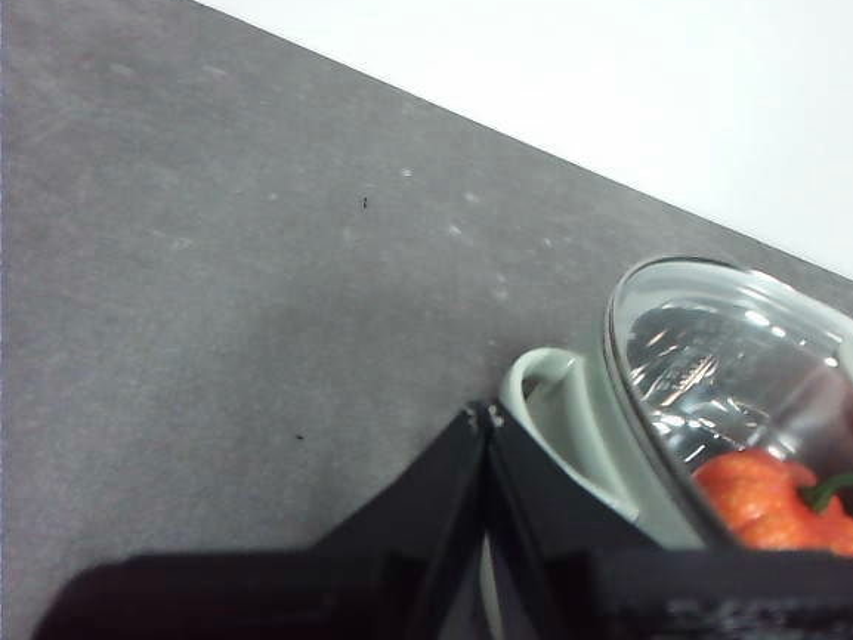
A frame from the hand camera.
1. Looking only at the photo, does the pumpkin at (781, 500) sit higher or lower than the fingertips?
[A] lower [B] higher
[A] lower
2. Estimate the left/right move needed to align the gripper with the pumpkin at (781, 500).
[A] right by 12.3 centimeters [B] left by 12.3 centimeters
[A] right by 12.3 centimeters
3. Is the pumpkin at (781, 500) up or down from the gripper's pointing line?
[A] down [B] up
[A] down
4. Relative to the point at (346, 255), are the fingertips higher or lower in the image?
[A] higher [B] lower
[B] lower
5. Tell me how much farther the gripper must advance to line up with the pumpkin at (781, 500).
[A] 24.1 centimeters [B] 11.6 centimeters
[B] 11.6 centimeters
